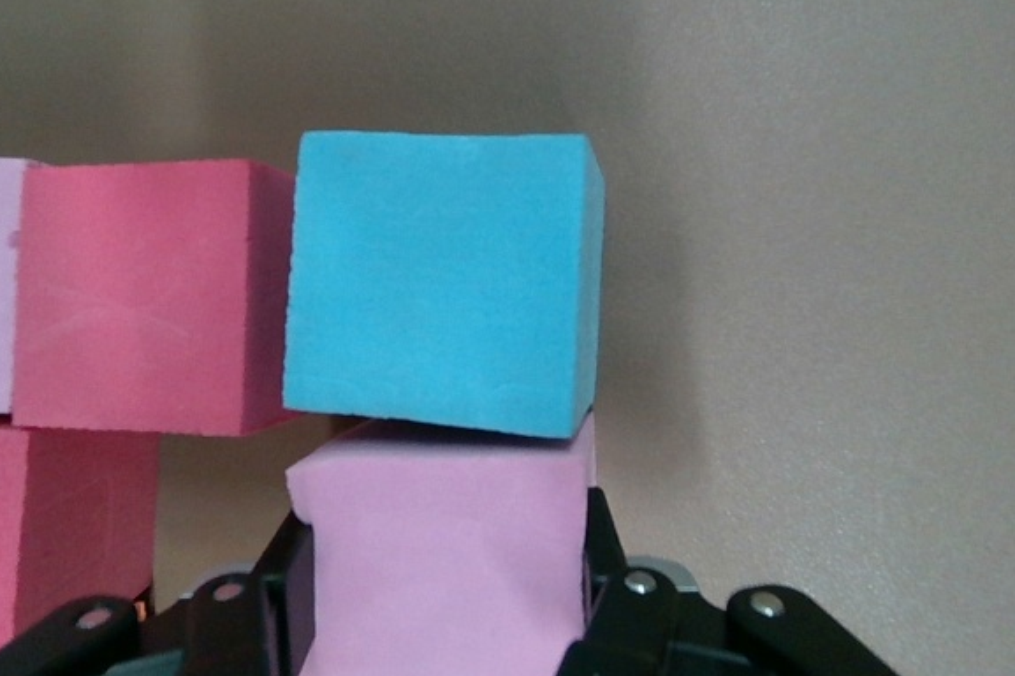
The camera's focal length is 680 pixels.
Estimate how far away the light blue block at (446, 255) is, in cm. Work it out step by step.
Actual span ≈ 5.7 cm
Edges: (438, 423), (452, 136)
Span in the image = √((452 − 438)² + (423 − 136)²) = 287 px
Depth = focal length × actual span ÷ span in the image = 680 × 5.7 ÷ 287 = 13.5 cm
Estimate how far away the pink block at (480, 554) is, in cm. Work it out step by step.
Actual span ≈ 5.2 cm
Edges: (317, 558), (581, 552)
Span in the image = √((581 − 317)² + (558 − 552)²) = 264 px
Depth = focal length × actual span ÷ span in the image = 680 × 5.2 ÷ 264 = 13.4 cm
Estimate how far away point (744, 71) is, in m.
0.183
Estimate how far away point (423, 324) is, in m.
0.135
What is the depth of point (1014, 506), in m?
0.164
